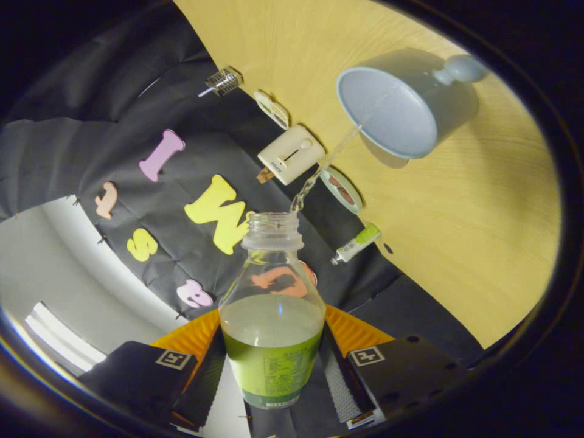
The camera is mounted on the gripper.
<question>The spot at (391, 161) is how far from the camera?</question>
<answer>30.6 cm.</answer>
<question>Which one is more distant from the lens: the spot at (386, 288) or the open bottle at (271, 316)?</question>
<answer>The spot at (386, 288).</answer>
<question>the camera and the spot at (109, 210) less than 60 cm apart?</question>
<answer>No.</answer>
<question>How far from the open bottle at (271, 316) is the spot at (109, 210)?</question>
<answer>138.9 cm.</answer>
